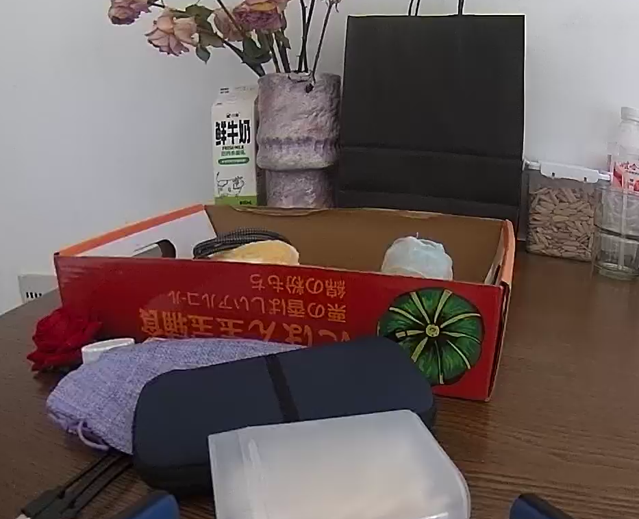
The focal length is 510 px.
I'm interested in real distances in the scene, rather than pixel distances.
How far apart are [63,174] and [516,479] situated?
118.4cm

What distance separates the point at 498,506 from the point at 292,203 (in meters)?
0.62

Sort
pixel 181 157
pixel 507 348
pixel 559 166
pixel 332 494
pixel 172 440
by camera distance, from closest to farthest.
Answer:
pixel 332 494 < pixel 172 440 < pixel 507 348 < pixel 559 166 < pixel 181 157

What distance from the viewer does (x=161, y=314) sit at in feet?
1.09

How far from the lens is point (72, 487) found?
0.20 m

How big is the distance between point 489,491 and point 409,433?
5.9cm

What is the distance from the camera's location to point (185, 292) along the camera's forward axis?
0.32 meters

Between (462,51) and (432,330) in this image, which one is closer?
(432,330)

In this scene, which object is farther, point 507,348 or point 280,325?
point 507,348

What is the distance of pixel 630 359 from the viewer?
1.086 feet

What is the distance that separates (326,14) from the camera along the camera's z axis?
0.75 m

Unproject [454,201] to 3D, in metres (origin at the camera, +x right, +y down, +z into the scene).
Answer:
(0.178, -0.082, 0.667)

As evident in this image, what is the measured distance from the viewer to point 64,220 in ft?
3.73

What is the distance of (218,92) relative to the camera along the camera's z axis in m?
0.90

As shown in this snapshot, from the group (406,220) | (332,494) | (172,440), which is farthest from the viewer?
(406,220)

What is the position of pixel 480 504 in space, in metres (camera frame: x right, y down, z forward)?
(0.069, 0.102, 0.191)

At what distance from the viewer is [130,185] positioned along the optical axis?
3.375ft

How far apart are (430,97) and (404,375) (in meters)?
0.51

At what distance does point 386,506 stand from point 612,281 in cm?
52.0

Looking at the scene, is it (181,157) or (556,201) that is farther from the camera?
(181,157)

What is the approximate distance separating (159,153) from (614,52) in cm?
82.9

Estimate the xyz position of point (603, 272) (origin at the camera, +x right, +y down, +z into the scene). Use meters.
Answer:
(0.346, 0.001, 0.558)

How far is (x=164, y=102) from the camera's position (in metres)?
0.95
